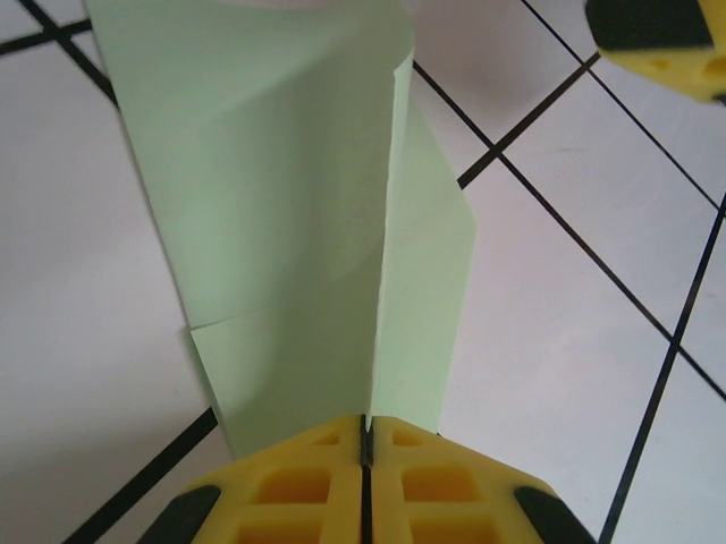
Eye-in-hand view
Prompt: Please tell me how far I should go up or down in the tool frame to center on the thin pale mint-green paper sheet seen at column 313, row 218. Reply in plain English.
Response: Go 3.1 cm up.

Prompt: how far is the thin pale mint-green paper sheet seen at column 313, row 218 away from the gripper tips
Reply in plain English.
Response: 6.1 cm away.

